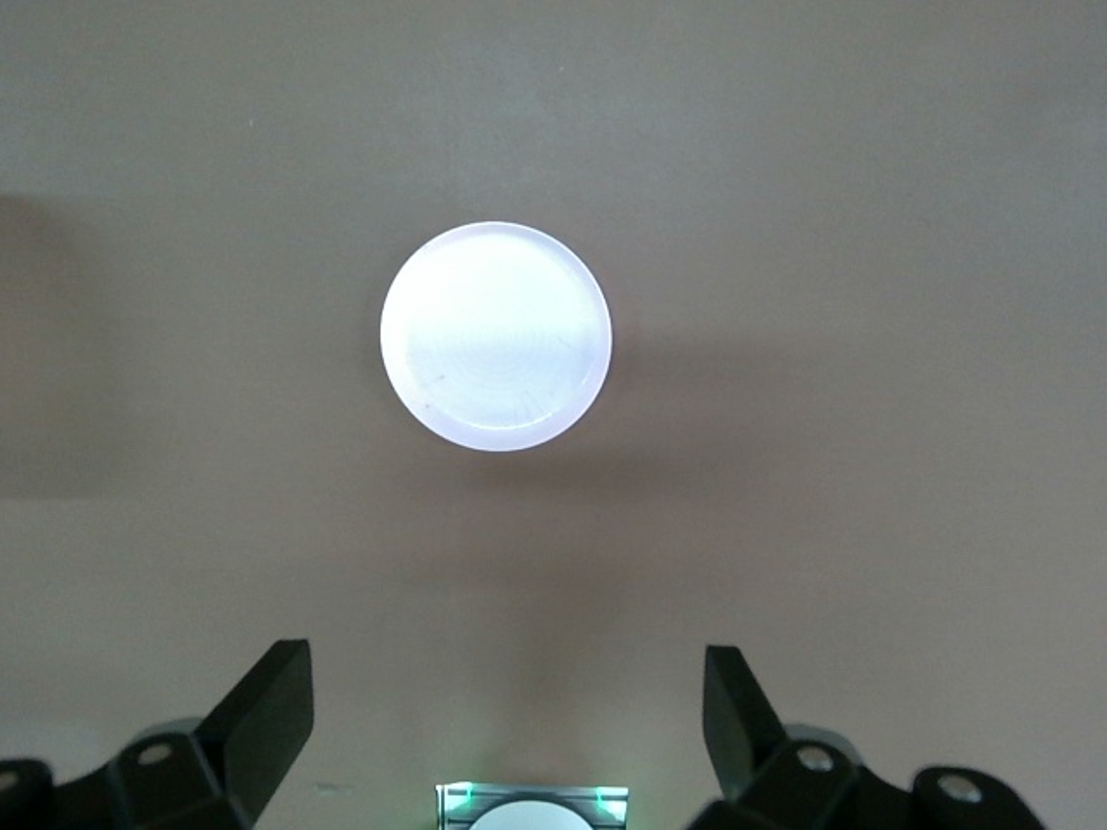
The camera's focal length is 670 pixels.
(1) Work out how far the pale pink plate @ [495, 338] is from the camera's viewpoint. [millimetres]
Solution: The camera is 552 mm from the pale pink plate @ [495, 338].
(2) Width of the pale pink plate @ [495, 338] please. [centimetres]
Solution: My estimate is 18.7 cm.
